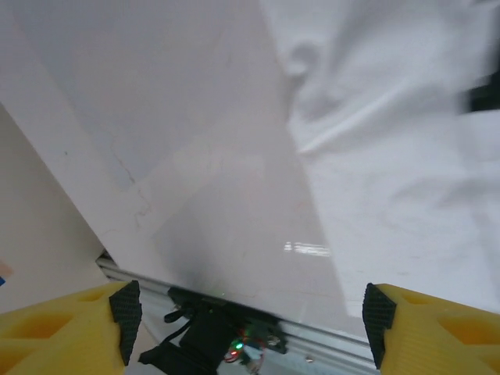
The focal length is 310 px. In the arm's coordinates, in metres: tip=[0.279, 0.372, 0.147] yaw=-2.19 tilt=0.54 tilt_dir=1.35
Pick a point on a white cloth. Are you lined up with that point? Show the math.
White cloth: pixel (406, 117)
Where the gripper would land: (359, 124)
Offset right in the image ≈ 0.024 m
Offset up in the image ≈ 0.011 m
Image right, in the arm's axes = (cos(yaw), sin(yaw)) = (cos(-2.19), sin(-2.19)) = (-0.580, -0.814)
Image up, in the arm's axes = (-sin(yaw), cos(yaw)) = (0.814, -0.580)
Move = offset right × image right + offset up × image up = 0.024 × (-0.580, -0.814) + 0.011 × (0.814, -0.580) = (-0.005, -0.026) m
Target = tip + move = (0.279, 0.372) + (-0.005, -0.026) = (0.274, 0.346) m
Length of the move = √((-0.005)² + (-0.026)²) = 0.026 m
Lined up (within 0.02 m)? 0.026 ≥ 0.02, so no
